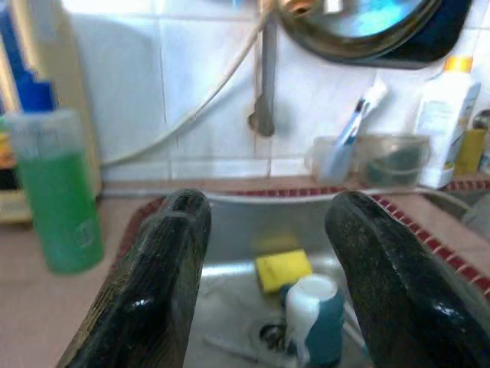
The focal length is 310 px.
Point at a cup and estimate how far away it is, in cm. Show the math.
Pixel: (313, 317)
Endpoints: (285, 320), (343, 320)
Span in pixels = 343 - 285 = 58 px
Physical span ≈ 7.6 cm
Depth = focal length * physical span / span in pixels = 310 * 7.6 / 58 = 40.6 cm
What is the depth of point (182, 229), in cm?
7.5
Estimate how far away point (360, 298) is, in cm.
8.2
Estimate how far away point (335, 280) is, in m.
0.546
